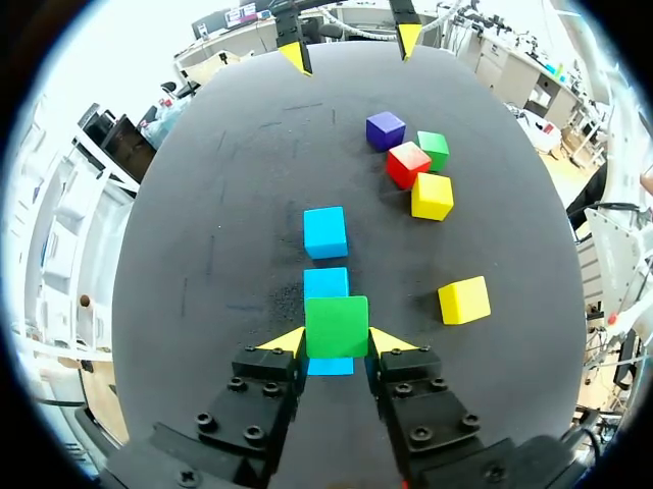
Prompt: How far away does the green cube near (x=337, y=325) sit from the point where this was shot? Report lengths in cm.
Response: About 10.0 centimeters.

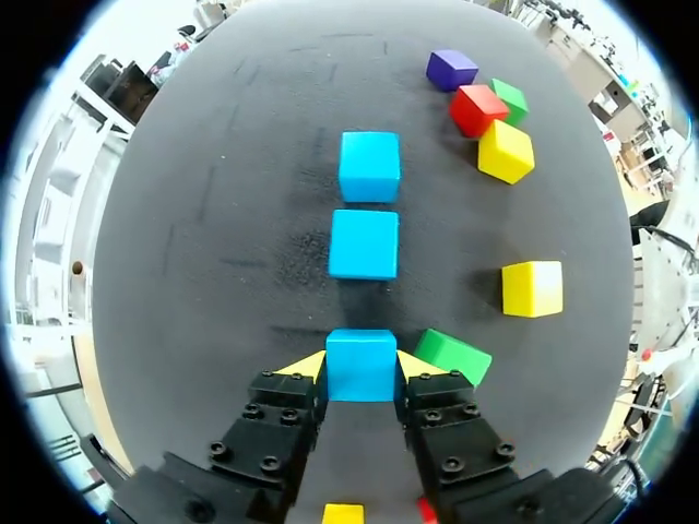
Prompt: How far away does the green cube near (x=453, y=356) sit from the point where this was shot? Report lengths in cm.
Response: About 9.6 centimeters.

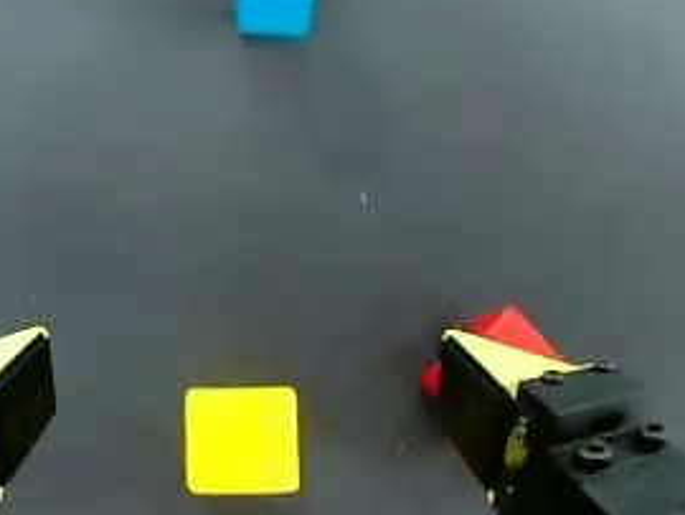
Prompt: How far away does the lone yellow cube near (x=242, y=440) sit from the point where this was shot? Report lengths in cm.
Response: About 14.1 centimeters.

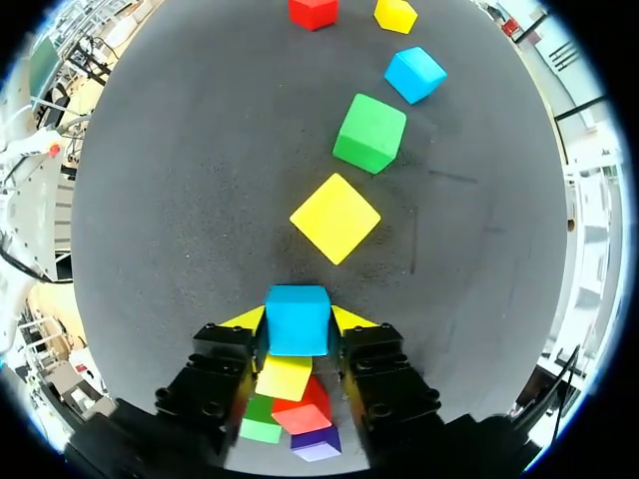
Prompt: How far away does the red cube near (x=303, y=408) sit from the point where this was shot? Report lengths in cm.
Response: About 9.2 centimeters.

